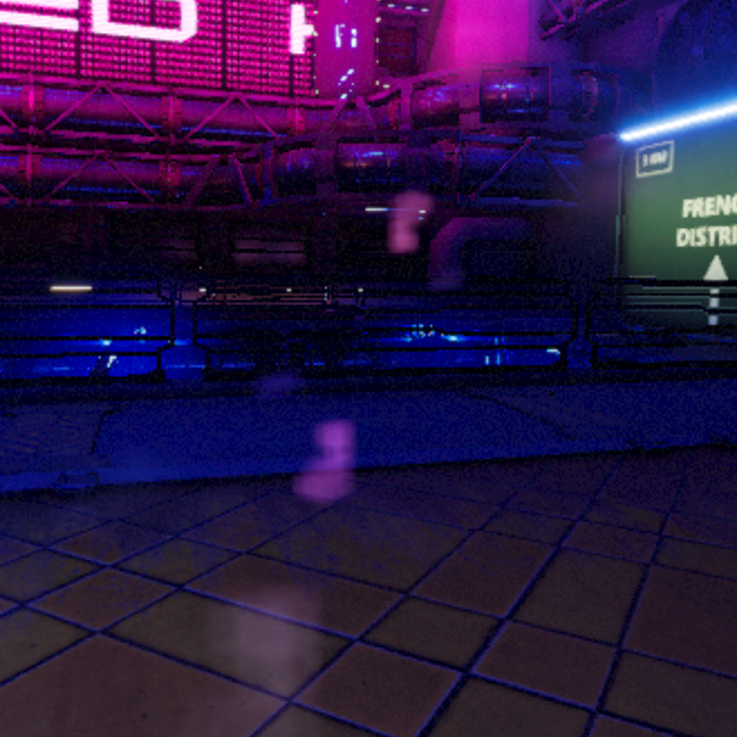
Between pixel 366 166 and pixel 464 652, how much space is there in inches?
820

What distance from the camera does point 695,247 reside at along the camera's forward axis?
1840cm

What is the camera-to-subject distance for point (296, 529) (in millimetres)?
3909

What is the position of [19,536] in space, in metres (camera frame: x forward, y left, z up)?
(3.76, 1.79, -0.85)

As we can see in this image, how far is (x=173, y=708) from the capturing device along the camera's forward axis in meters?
2.36

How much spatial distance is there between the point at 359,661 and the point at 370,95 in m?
28.4

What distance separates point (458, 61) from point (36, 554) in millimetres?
30610

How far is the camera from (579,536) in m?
3.87

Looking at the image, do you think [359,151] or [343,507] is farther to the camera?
[359,151]

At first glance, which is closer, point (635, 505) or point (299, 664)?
point (299, 664)

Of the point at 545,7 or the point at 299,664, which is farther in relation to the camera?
the point at 545,7

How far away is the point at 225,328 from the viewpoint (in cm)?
1998

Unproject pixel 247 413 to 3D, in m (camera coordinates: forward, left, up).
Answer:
(7.41, 1.24, -0.44)

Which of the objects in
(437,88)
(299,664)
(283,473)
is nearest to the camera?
(299,664)

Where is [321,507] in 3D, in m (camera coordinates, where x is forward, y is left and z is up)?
(4.27, 0.27, -0.80)

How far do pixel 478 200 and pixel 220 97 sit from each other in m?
12.5

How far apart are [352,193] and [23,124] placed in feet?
48.9

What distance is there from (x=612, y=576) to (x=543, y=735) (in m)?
1.29

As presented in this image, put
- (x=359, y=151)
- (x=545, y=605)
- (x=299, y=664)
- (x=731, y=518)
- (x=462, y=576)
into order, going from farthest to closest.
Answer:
(x=359, y=151)
(x=731, y=518)
(x=462, y=576)
(x=545, y=605)
(x=299, y=664)

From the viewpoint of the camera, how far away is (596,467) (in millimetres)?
5221

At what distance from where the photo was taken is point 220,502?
432cm

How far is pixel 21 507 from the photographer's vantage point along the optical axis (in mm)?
4189

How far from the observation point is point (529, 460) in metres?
5.36
